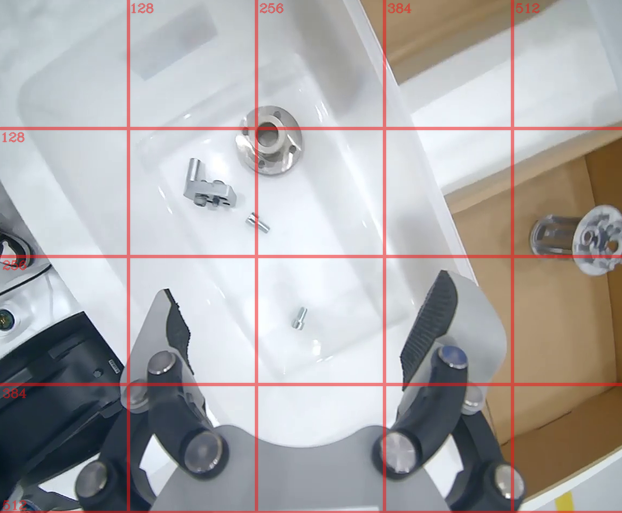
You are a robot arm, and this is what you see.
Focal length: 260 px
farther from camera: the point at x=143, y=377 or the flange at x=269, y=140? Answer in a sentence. The farther one is the flange at x=269, y=140.
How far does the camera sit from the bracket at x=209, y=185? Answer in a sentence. It's about 0.229m away.
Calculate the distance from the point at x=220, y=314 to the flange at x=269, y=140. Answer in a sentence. That's roughly 0.173m.
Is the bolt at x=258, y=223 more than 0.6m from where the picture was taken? No
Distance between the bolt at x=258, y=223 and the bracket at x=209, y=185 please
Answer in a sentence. I get 0.054m.
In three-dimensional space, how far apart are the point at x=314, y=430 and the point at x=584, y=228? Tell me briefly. Roughly 0.328m.
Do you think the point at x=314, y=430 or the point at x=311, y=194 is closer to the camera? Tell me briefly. the point at x=311, y=194
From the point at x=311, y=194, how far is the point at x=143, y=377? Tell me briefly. Roughly 0.198m.
